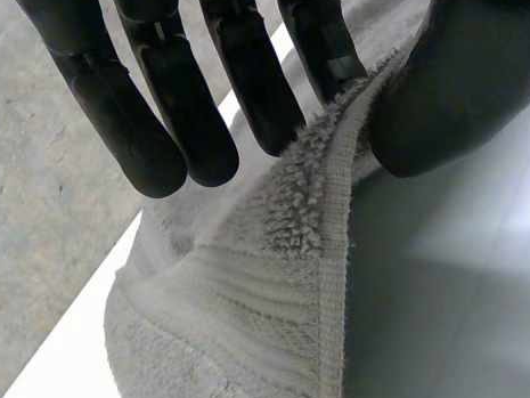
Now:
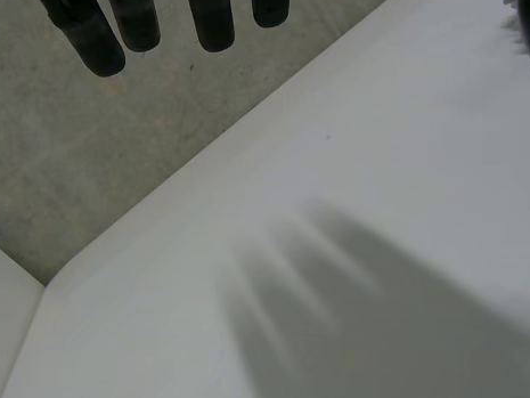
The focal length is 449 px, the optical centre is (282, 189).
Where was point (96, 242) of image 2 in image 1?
out of view
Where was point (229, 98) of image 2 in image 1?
[111, 208]
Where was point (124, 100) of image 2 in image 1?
out of view
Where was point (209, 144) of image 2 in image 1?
[101, 262]
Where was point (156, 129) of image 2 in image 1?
[36, 264]
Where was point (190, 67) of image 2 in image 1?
[59, 188]
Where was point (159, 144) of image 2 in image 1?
[43, 280]
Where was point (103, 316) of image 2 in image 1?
out of view
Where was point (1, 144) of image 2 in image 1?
out of view
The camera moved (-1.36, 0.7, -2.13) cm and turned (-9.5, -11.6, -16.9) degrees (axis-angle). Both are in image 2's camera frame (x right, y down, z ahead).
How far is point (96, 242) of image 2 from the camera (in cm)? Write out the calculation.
Same point in image 1: out of view, so can't triangulate
Estimated depth ≈ 61.9 cm
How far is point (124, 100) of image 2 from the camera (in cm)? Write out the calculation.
Same point in image 1: out of view, so can't triangulate
Estimated depth ≈ 61.0 cm
